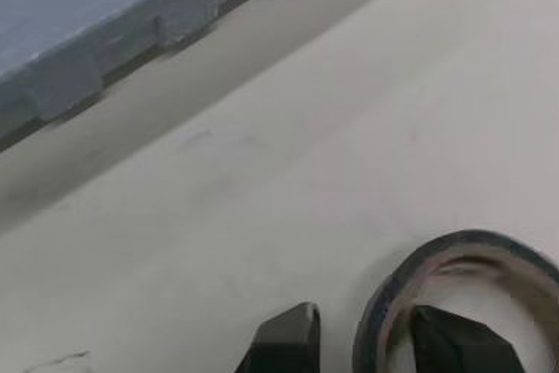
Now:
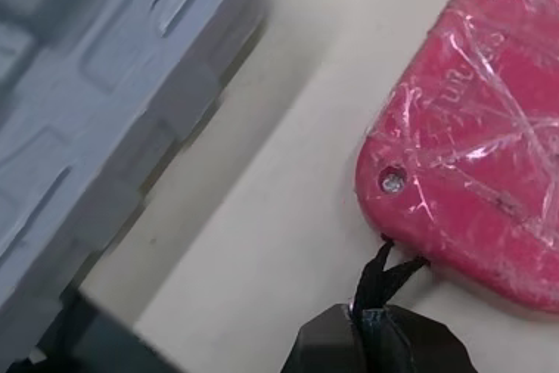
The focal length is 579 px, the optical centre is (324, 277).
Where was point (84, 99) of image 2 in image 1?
out of view
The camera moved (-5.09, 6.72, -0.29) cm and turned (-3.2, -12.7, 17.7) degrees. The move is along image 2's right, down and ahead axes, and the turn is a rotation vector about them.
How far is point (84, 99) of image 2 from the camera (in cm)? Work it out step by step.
Match in image 1: out of view, so can't triangulate
Estimated depth ≈ 11.5 cm
